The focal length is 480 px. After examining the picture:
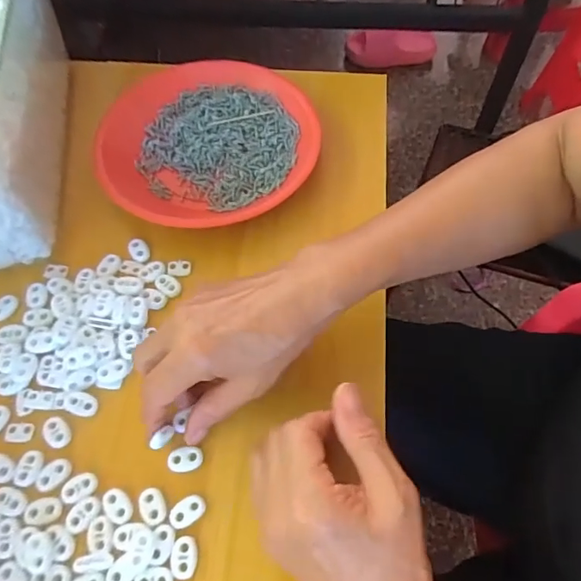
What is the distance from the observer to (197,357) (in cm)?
28.0

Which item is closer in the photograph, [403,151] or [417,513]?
[417,513]

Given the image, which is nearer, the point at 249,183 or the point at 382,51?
the point at 249,183

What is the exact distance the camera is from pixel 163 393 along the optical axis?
29.1cm

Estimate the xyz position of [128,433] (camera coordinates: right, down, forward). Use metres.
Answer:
(-0.109, 0.097, 0.331)

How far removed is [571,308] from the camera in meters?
0.45

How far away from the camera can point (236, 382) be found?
294 mm

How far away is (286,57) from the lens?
131.6 centimetres

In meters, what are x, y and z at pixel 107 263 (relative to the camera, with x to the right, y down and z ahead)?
(-0.147, -0.021, 0.391)

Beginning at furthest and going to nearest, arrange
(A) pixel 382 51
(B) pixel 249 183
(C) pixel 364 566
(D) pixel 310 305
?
(A) pixel 382 51 > (B) pixel 249 183 > (D) pixel 310 305 > (C) pixel 364 566

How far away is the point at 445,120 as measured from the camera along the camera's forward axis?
3.811 feet

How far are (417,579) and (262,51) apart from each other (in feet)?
4.31

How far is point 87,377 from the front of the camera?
0.34 metres

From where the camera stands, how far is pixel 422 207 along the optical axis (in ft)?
1.06

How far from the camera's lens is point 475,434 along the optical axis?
390mm

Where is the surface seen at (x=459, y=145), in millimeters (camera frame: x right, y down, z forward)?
(255, -219, 713)

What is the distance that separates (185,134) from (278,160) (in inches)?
3.64

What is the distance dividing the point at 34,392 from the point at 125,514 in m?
0.11

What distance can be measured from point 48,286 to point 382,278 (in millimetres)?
260

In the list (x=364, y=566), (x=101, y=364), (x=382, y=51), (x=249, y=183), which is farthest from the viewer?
(x=382, y=51)

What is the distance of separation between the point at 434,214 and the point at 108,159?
0.913 ft

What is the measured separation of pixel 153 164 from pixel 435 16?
0.44m

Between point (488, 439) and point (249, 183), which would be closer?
point (488, 439)
